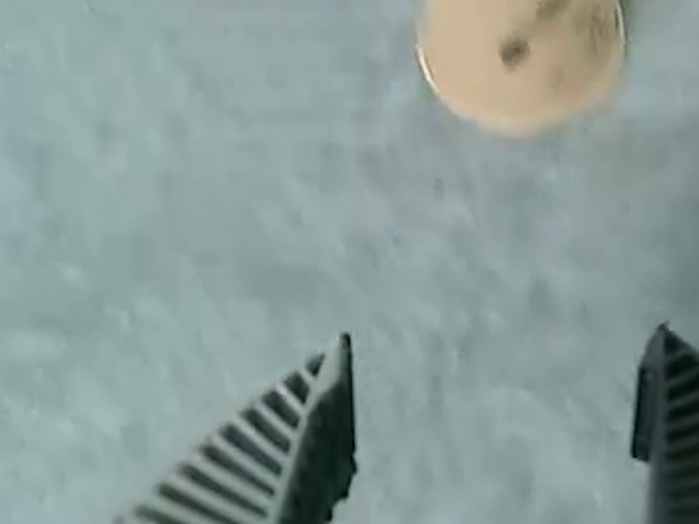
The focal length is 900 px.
The surface at column 393, row 16: more than 20 cm from the lens or not? Return JSON.
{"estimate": true}
What distance separates the surface at column 409, row 359 from the surface at column 554, row 108 (cm)? Return JSON.
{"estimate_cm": 9.4}
How far is the surface at column 331, row 230 to the surface at column 393, row 16 (cm)? Return JSON.
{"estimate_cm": 8.0}
What's the depth of the surface at column 206, row 184 in this frame (cm)? Return JSON.
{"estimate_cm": 31.6}
